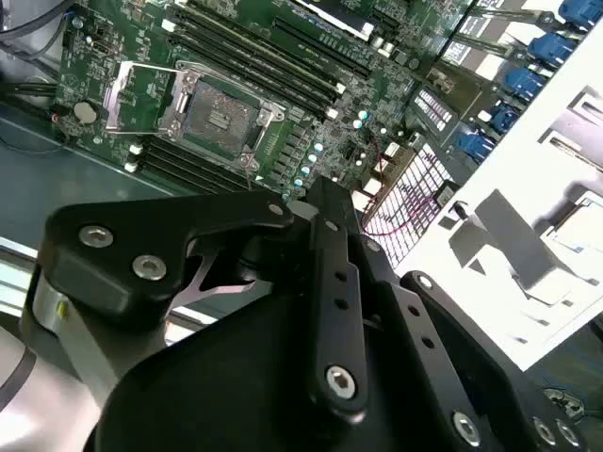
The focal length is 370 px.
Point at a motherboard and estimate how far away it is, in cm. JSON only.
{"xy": [202, 96], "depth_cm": 33.1}
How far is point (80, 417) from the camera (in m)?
0.396
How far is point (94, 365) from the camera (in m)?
0.069
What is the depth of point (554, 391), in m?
1.858
